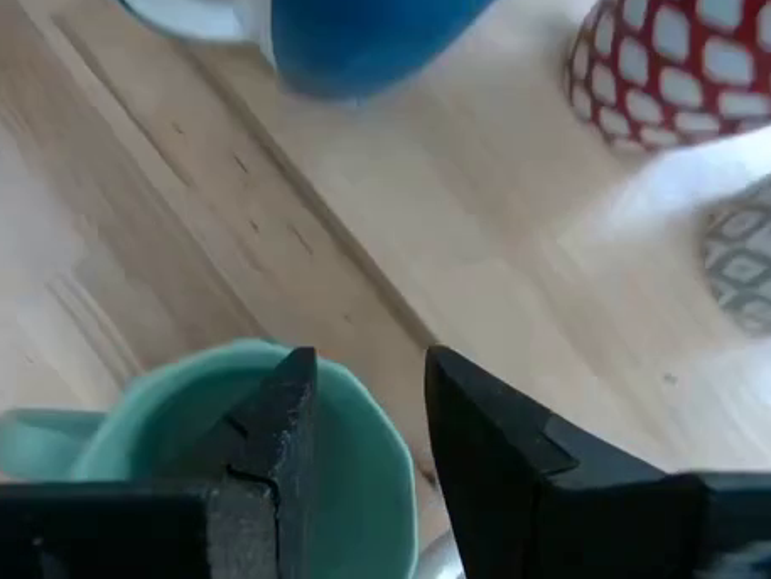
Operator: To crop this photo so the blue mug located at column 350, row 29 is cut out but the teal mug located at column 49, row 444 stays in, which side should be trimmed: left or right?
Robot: Right
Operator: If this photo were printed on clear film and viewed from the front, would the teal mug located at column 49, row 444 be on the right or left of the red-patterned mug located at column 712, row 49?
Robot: Left
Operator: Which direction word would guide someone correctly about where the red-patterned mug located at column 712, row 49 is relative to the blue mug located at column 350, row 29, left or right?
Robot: Right
